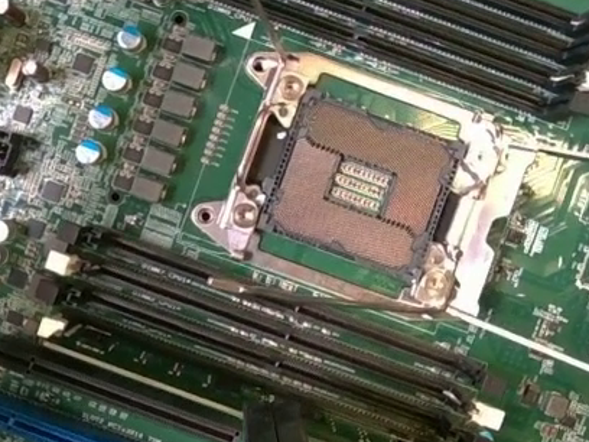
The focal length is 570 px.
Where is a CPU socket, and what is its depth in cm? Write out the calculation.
Location: (387, 195)
Edge pixels: (245, 148), (487, 235)
Size in the image = √((487 − 245)² + (235 − 148)²) = 257 px
True size ≈ 8.6 cm
Distance = focal length × true size / size in the image = 570 × 8.6 / 257 = 19.1 cm
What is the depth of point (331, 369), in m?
0.200
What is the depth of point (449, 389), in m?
0.192
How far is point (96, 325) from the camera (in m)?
0.196
